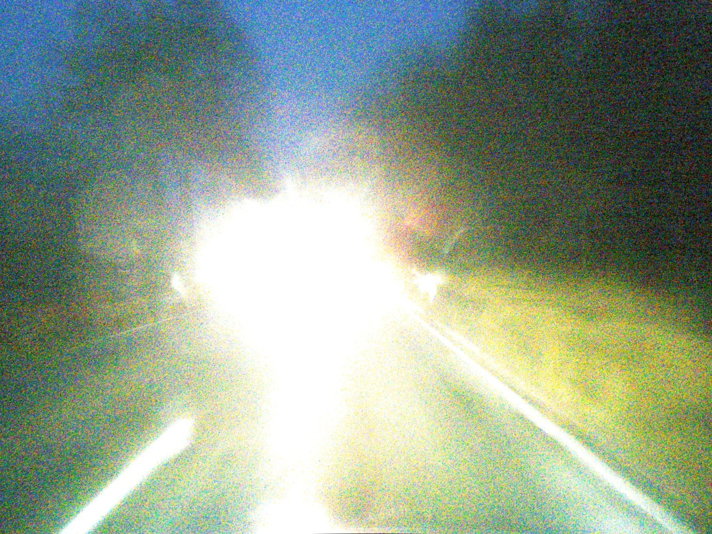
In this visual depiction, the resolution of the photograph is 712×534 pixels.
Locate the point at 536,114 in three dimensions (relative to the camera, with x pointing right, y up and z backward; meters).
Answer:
(6.13, 4.95, -24.34)

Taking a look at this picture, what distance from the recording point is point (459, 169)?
4130cm

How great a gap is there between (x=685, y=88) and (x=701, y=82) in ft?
1.28

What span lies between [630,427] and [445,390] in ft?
10.1

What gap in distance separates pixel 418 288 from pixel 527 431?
63.3ft

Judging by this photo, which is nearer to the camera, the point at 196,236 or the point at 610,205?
the point at 610,205

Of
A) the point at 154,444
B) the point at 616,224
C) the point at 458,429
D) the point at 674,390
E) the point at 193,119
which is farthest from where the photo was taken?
the point at 193,119

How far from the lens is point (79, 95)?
32383 mm

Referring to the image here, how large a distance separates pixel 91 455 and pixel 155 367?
4.93m

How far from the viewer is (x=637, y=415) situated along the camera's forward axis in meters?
6.34

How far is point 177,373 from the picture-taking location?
10.4 meters

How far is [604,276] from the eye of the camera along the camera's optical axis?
20925 millimetres

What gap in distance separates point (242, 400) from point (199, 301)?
2025 cm

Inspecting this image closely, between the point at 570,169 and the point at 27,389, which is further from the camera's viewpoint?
the point at 570,169

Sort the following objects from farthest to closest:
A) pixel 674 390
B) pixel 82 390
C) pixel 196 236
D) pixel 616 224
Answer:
1. pixel 196 236
2. pixel 616 224
3. pixel 82 390
4. pixel 674 390

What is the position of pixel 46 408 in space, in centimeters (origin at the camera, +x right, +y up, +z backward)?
(-337, -147, -790)

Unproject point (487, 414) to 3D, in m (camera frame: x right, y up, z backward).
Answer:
(1.40, -1.49, -7.62)

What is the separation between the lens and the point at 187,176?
47.5 metres

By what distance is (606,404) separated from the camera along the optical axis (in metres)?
6.83

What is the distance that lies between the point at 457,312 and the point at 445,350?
4.38 m

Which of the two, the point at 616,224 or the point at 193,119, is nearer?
the point at 616,224

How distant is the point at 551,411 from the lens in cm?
745

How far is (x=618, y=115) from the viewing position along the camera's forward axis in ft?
85.5
